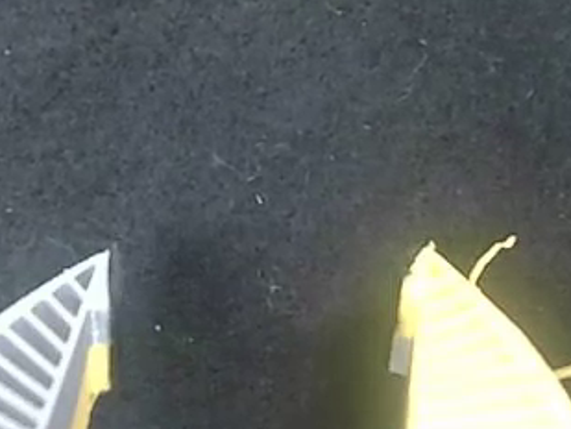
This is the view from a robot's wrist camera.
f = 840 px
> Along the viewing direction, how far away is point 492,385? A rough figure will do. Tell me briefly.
The depth of point 492,385 is 10 centimetres.
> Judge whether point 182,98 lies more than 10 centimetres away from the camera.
Yes
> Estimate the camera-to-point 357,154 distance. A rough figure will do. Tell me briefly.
Looking through the camera, point 357,154 is about 14 centimetres away.
